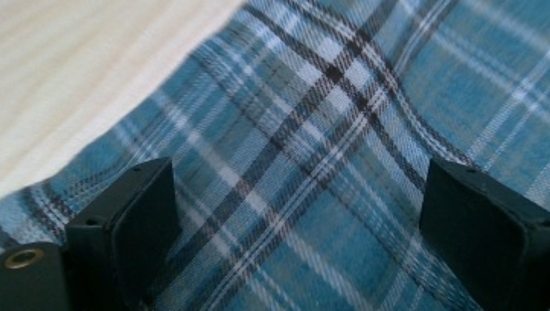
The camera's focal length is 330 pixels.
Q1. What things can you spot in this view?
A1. Plaid cloth, pale surface, black gripper fingers

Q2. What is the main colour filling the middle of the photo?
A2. Blue, with white and dark lines

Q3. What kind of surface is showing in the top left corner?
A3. It is a pale surface that looks like light wood with a faint grain.

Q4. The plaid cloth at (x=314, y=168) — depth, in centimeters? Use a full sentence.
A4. The camera sees the plaid cloth at (x=314, y=168) at a depth of 11.5 centimeters.

